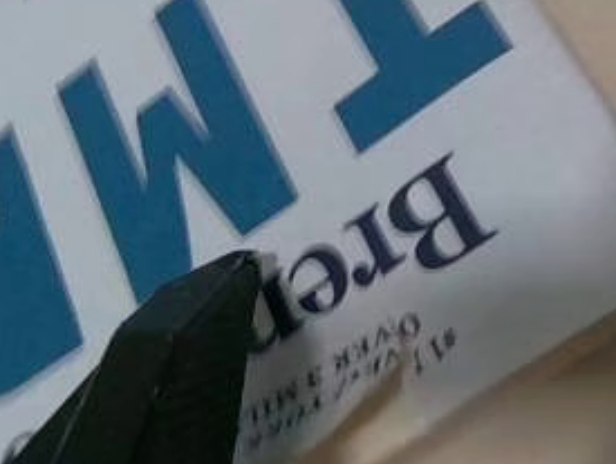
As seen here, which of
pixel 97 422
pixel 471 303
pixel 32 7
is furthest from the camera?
pixel 32 7

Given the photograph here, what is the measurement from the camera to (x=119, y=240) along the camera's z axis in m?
0.123

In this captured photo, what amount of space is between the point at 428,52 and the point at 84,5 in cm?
5.1

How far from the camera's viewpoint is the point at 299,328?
110 mm

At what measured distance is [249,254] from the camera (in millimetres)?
112

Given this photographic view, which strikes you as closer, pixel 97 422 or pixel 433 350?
pixel 97 422

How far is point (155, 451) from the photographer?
0.081 metres

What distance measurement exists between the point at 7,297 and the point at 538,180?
0.236 feet

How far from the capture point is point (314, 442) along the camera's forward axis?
10.8 centimetres

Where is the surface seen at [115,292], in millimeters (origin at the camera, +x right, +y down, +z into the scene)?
(-24, 7, 122)

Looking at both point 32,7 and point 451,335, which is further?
point 32,7

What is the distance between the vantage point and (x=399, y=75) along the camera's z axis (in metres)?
0.107

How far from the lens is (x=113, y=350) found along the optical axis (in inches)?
3.44

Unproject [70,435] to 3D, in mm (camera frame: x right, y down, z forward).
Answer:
(-19, 16, 79)

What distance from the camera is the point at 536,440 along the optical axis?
4.05 inches

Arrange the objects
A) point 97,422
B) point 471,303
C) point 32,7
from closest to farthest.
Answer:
1. point 97,422
2. point 471,303
3. point 32,7

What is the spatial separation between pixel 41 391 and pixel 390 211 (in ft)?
0.169

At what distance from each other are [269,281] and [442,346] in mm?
23

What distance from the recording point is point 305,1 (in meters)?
0.113

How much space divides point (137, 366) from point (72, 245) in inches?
1.77

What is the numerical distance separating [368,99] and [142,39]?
0.112ft

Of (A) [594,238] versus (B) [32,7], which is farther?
(B) [32,7]

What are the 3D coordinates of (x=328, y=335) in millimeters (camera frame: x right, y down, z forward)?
(3, 12, 108)
